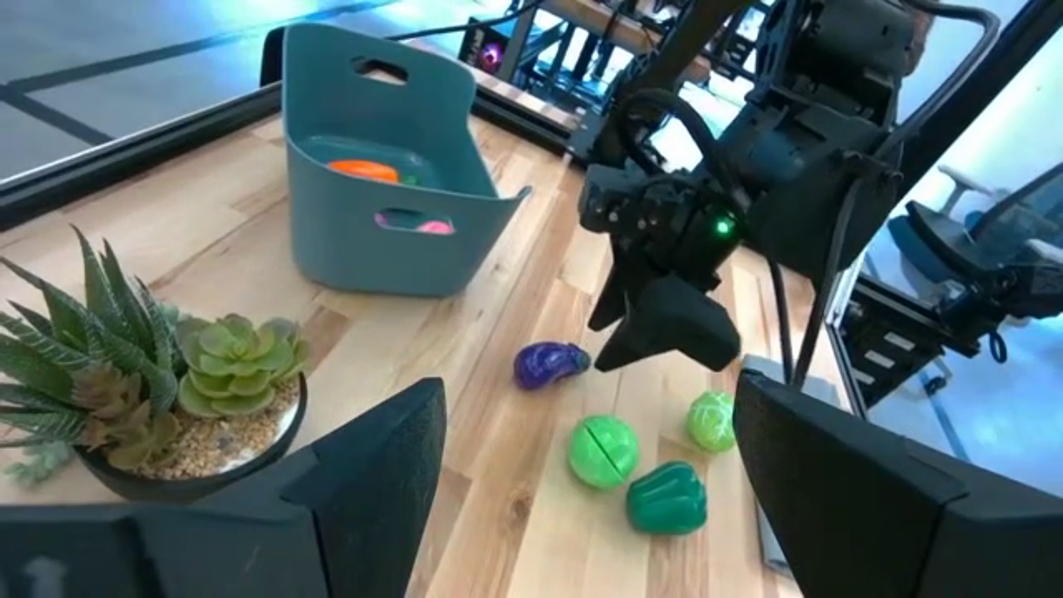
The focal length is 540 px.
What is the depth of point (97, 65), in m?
2.017
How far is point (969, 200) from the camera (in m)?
2.824
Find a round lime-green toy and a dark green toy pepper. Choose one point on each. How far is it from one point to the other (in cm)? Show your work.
Round lime-green toy: pixel (605, 449), depth ≈ 37.0 cm
Dark green toy pepper: pixel (666, 497), depth ≈ 36.7 cm
Gap across the image ≈ 5.3 cm
Depth gap = 37.0 - 36.7 = 0.3 cm
Total distance = √(gap across the image² + depth gap²) = √(5.3² + 0.3²) = 5.3 cm
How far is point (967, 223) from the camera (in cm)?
283.4
